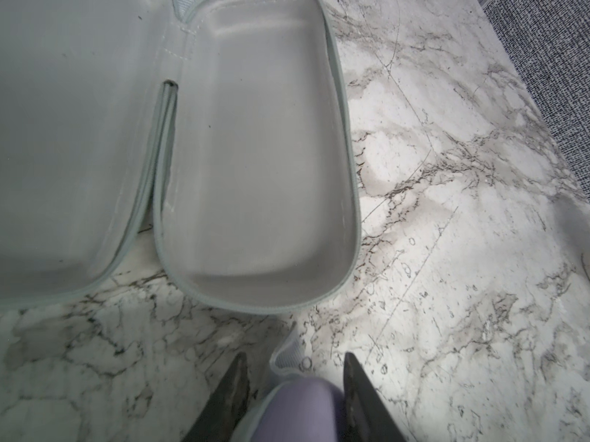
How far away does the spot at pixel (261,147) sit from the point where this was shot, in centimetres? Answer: Approximately 12.0 centimetres
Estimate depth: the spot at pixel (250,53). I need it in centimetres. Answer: Approximately 13.6 centimetres
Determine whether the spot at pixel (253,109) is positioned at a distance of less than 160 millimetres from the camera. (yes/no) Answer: Yes
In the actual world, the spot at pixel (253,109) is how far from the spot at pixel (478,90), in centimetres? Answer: Approximately 25.9 centimetres
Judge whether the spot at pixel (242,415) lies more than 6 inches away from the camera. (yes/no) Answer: No
